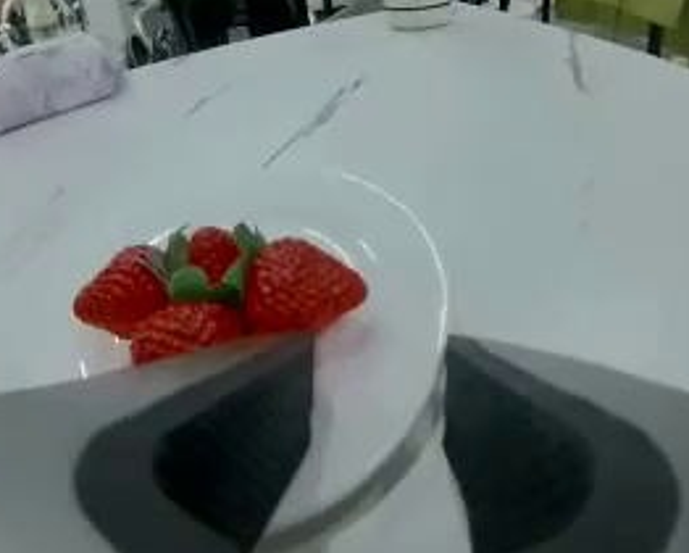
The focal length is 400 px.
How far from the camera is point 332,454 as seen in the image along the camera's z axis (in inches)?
4.41

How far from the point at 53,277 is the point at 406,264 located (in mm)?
165

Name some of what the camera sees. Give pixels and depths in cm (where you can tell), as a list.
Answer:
- strawberries [216,264]
- plate [356,238]: 17.1 cm

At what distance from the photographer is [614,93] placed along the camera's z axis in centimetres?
22.8

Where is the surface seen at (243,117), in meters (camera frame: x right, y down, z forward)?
(-0.078, -0.115, 0.277)

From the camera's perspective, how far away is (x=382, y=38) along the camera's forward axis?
38.0cm

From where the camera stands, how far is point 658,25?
31.55 inches

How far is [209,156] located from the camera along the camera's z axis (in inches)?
9.47

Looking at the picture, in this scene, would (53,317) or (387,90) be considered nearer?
(53,317)

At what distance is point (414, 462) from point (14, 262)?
21.5 cm

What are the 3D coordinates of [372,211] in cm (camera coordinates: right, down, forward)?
(1.3, -2.9, 18.2)

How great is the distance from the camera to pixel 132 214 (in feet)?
0.671

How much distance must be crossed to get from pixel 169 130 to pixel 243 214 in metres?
0.143

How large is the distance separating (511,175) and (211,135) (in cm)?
20.1

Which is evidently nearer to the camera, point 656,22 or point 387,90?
point 387,90

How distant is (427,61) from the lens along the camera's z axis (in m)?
0.312

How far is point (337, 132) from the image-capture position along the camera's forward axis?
0.786ft

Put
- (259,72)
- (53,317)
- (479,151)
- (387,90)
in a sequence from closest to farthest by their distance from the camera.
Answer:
(53,317) < (479,151) < (387,90) < (259,72)
